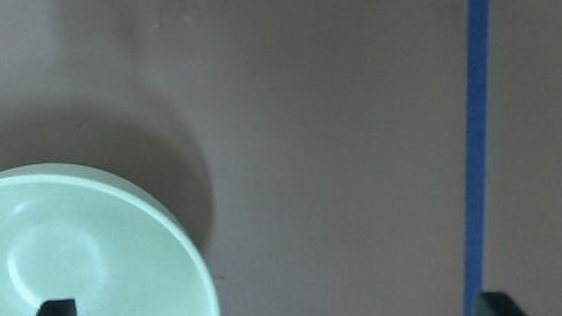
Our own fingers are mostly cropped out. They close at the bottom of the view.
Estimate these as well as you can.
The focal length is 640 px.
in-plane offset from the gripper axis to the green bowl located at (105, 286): 7cm left and 6cm down
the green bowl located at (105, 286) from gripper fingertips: 16cm
